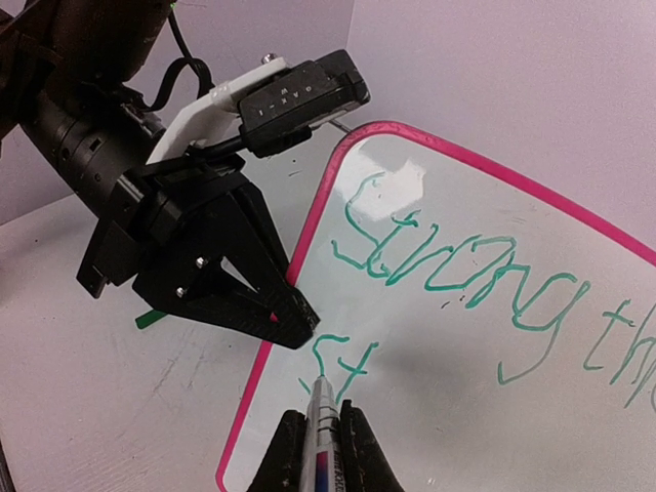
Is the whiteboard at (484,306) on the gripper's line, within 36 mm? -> No
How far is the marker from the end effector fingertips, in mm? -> Close to 32 mm.
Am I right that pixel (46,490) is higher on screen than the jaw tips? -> No.
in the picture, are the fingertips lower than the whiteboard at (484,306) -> Yes.
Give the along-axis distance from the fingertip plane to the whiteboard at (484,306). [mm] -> Still 55 mm.
